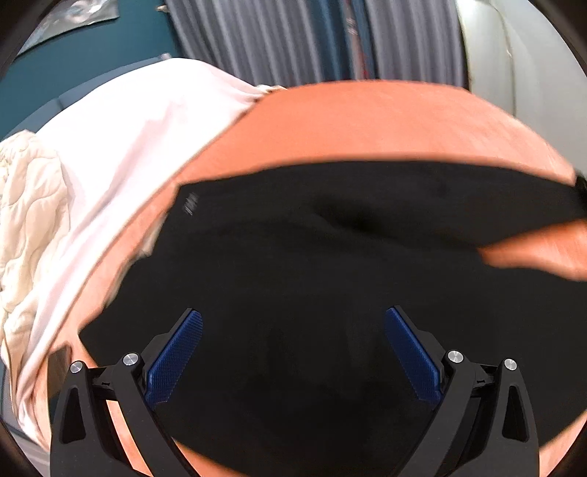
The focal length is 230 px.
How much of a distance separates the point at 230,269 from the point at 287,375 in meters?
0.112

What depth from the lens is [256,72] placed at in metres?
1.450

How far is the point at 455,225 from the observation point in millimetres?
198

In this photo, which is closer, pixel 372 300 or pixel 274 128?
pixel 372 300

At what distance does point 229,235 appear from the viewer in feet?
0.823

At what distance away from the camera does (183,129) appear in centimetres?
51.4

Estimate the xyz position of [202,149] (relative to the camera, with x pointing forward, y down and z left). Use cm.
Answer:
(54.6, -26.6, 25.6)

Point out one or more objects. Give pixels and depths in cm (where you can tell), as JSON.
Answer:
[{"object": "white sheet", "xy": [121, 147], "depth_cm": 37.1}, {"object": "cream quilt", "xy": [29, 206]}, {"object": "orange bed cover", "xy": [367, 121], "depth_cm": 48.8}]

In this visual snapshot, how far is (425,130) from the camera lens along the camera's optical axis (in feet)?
1.379

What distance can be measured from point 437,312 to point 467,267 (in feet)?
0.197

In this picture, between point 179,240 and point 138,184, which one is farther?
point 138,184

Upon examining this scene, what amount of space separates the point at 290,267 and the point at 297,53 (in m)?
1.870

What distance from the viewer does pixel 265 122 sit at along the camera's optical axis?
24.74 inches

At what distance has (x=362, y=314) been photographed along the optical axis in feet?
0.516

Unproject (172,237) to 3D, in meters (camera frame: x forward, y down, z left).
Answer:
(0.280, -0.012, 0.168)

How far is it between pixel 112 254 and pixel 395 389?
44.0cm

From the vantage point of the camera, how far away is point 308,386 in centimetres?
13.0

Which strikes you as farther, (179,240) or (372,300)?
(179,240)
